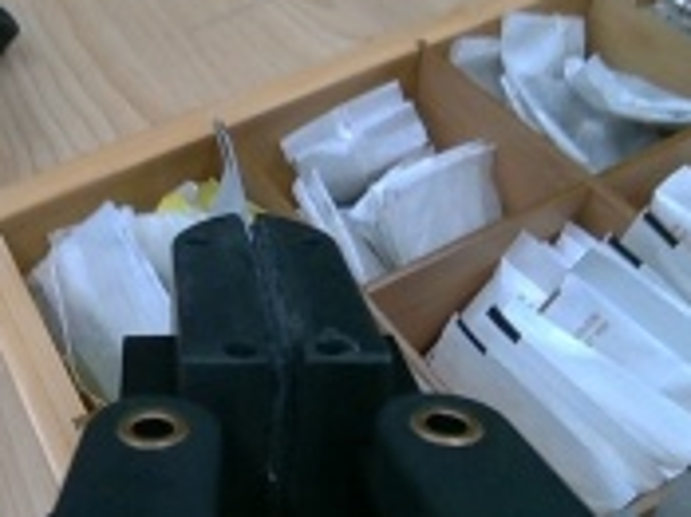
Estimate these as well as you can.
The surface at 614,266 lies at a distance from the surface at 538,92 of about 7.3 cm.
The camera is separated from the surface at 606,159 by 25.2 cm.
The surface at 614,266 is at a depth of 21.0 cm.
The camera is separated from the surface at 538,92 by 26.3 cm.
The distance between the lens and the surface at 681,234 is 23.2 cm.
